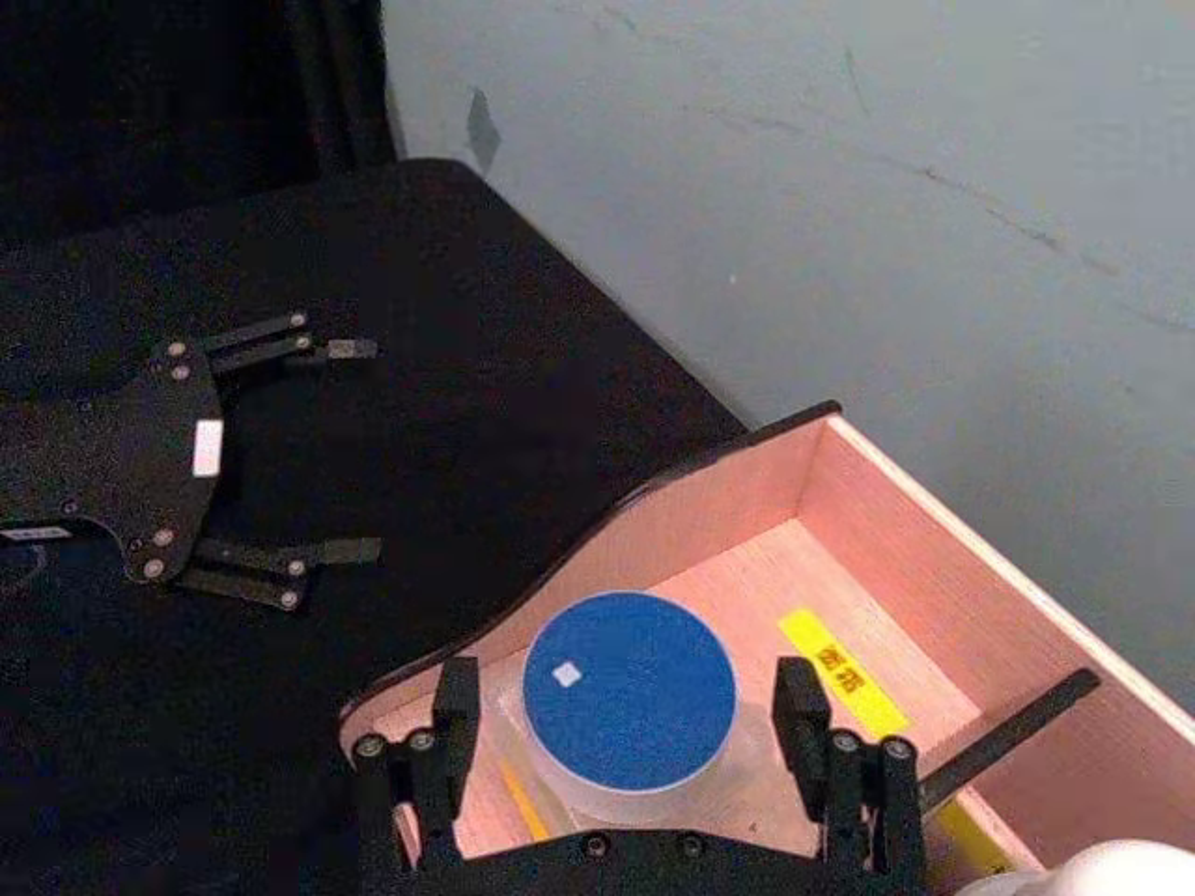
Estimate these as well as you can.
**Question:** How far is the lid near x=626, y=689 from where the picture was taken, in centimeters?
**Answer:** Approx. 18 centimetres

**Question:** How wide does the lid near x=626, y=689 measure, in centimeters?
**Answer:** Approx. 5 centimetres

